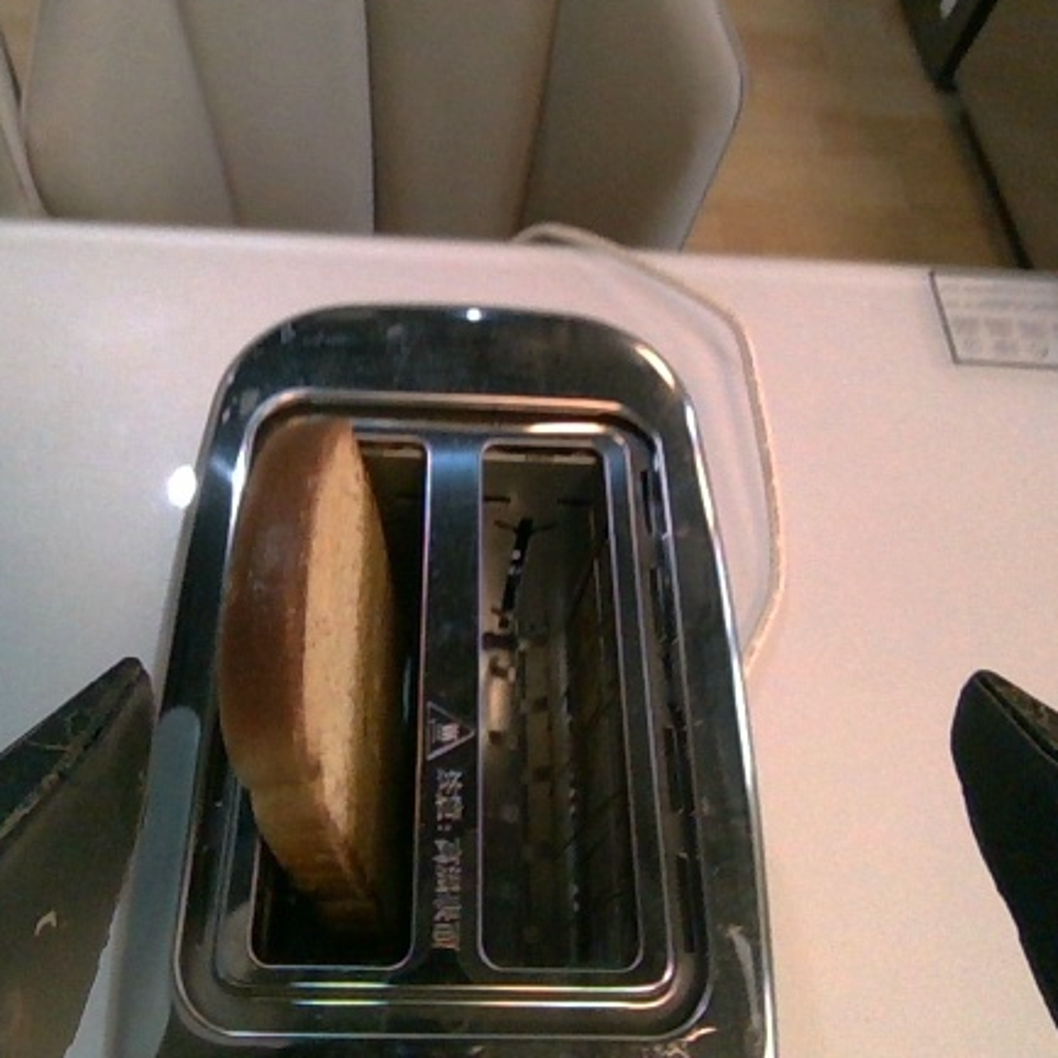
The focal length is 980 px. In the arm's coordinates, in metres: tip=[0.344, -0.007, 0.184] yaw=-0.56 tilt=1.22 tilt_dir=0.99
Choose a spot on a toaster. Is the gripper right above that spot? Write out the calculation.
Toaster: pixel (692, 695)
Going straight down, the gripper lands at: (462, 1007)
Error right in the image ≈ 0.060 m
Error up in the image ≈ 0.074 m
Image right, in the arm's axes = (cos(yaw), sin(yaw)) = (cos(-0.56), sin(-0.56)) = (0.847, -0.531)
Image up, in the arm's axes = (-sin(yaw), cos(yaw)) = (0.531, 0.847)
Move = error right × image right + error up × image up = 0.060 × (0.847, -0.531) + 0.074 × (0.531, 0.847) = (0.090, 0.031) m
Goal = tip + move = (0.344, -0.007) + (0.090, 0.031) = (0.434, 0.024) m
Length of the move = √(0.090² + 0.031²) = 0.095 m
Lined up (within 0.02 m)? 0.095 ≥ 0.02, so no
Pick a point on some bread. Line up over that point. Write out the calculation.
Bread: pixel (313, 668)
Going straight down, the gripper lands at: (462, 1007)
Error right in the image ≈ -0.037 m
Error up in the image ≈ 0.061 m
Image right, in the arm's axes = (cos(yaw), sin(yaw)) = (cos(-0.56), sin(-0.56)) = (0.847, -0.531)
Image up, in the arm's axes = (-sin(yaw), cos(yaw)) = (0.531, 0.847)
Move = error right × image right + error up × image up = -0.037 × (0.847, -0.531) + 0.061 × (0.531, 0.847) = (0.001, 0.071) m
Goal = tip + move = (0.344, -0.007) + (0.001, 0.071) = (0.345, 0.064) m
Length of the move = √(0.001² + 0.071²) = 0.071 m
Lined up to begin with (within 0.02 m)? 0.071 ≥ 0.02, so no
